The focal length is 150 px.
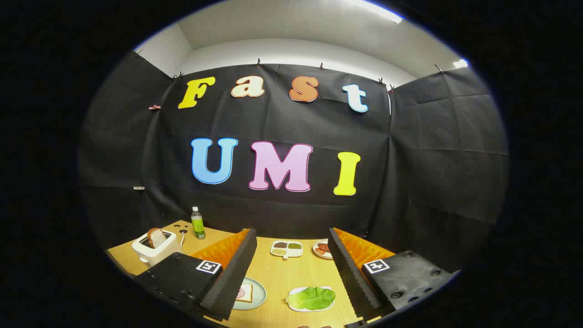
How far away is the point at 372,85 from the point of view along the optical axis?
998mm

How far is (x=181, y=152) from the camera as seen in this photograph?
0.789 metres

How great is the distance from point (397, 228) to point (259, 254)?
87.2 cm

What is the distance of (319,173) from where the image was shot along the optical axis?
0.868 m

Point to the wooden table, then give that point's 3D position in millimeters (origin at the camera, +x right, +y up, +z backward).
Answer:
[285,274], at (-40, -457, -439)

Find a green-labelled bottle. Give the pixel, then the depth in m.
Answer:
[197,222], 0.607 m

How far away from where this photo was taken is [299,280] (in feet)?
1.310

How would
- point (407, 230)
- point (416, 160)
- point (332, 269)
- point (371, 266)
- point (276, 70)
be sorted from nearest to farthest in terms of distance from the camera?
point (371, 266) < point (332, 269) < point (407, 230) < point (416, 160) < point (276, 70)

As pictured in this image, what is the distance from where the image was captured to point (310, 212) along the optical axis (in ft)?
2.805

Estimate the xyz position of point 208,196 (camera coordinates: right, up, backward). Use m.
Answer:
(-0.548, -0.191, -0.811)

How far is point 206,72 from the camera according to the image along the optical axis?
2.630 feet

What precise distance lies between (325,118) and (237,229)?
98.7cm

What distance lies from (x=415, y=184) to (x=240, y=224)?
3.761 feet

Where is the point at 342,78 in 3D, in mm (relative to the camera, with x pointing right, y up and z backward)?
(383, 861, -955)

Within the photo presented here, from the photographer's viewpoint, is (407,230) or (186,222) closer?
(407,230)

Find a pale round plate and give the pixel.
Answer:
(260,296)

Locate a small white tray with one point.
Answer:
[305,309]

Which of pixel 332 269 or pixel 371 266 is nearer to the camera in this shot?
pixel 371 266

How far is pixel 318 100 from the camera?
90.3 cm

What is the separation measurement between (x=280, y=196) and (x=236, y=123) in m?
0.578

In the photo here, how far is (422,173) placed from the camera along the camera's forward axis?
69.2cm

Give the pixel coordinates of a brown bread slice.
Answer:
(158, 237)
